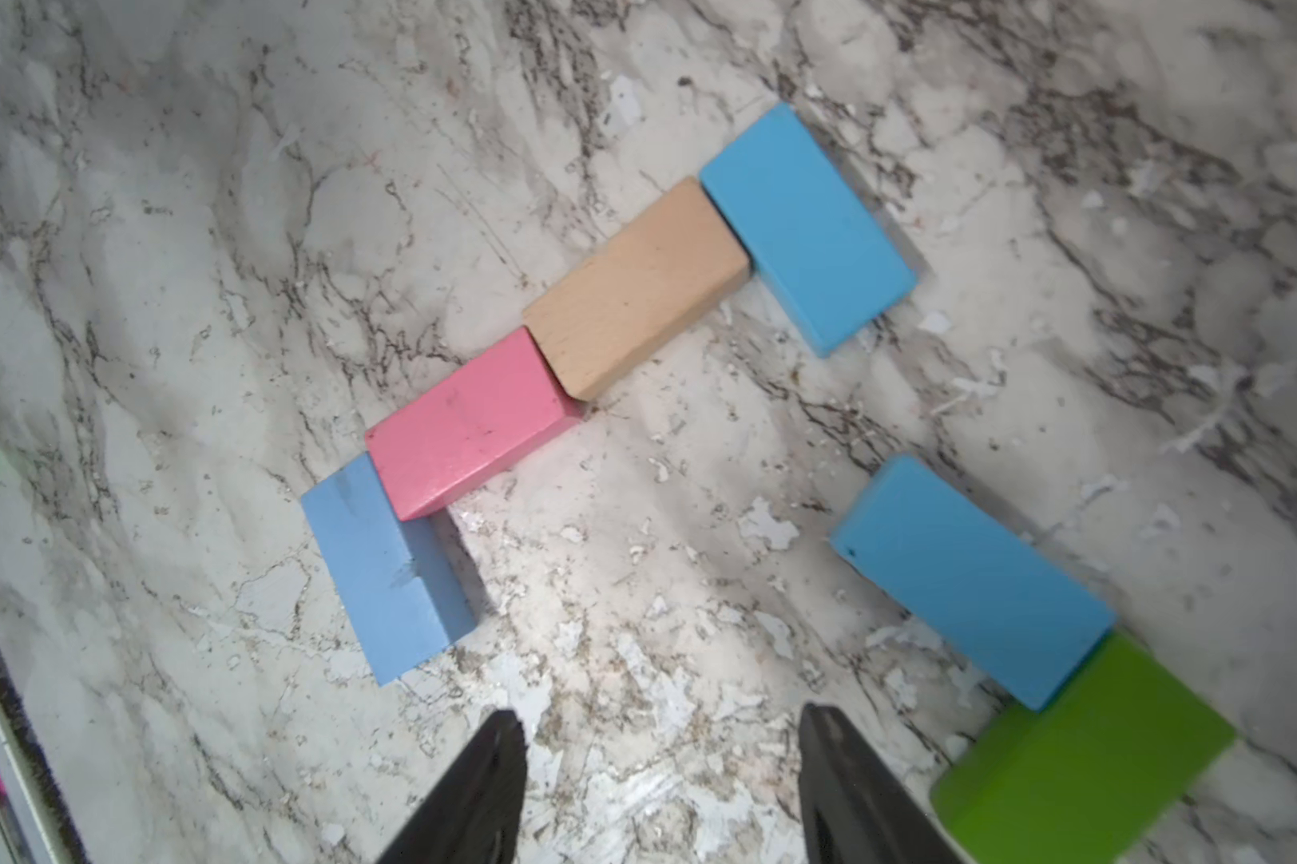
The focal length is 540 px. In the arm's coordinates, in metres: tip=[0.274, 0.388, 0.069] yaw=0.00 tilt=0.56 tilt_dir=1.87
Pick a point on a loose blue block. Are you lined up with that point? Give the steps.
Loose blue block: at (966, 580)
Where the gripper would land: (691, 640)
Error right in the image ≈ 0.069 m
Error up in the image ≈ 0.021 m
Image right, in the arm's axes = (cos(yaw), sin(yaw)) = (cos(0.00), sin(0.00)) = (1.000, 0.000)
Image up, in the arm's axes = (-sin(yaw), cos(yaw)) = (0.000, 1.000)
Move = error right * image right + error up * image up = 0.069 * (1.000, 0.000) + 0.021 * (0.000, 1.000) = (0.069, 0.021) m
New position = tip + move = (0.274, 0.388) + (0.069, 0.021) = (0.343, 0.409) m
Distance to move = sqrt(0.069^2 + 0.021^2) = 0.072 m
Lined up (within 0.02 m)? 0.072 >= 0.02, so no
